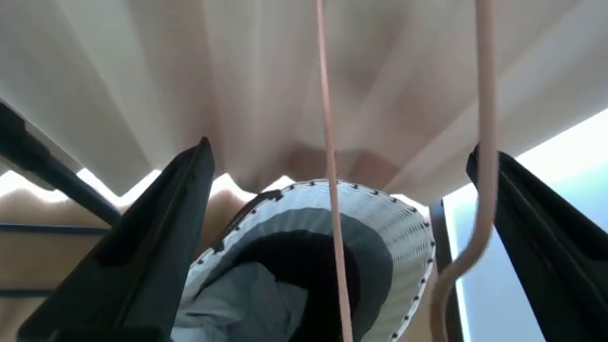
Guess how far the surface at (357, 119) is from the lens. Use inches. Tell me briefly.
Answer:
Along the camera's viewing axis, the surface at (357, 119) is 30.3 in out.
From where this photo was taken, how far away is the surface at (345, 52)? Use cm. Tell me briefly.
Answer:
The range from the camera to the surface at (345, 52) is 55.7 cm.
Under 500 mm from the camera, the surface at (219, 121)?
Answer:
no
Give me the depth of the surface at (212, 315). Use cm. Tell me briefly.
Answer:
From the viewpoint of this photo, the surface at (212, 315) is 64.2 cm away.
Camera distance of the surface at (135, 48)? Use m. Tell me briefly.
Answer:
The distance between the lens and the surface at (135, 48) is 0.509 m.
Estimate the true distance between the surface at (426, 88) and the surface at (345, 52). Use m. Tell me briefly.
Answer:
From the surface at (426, 88) to the surface at (345, 52) it is 0.191 m.
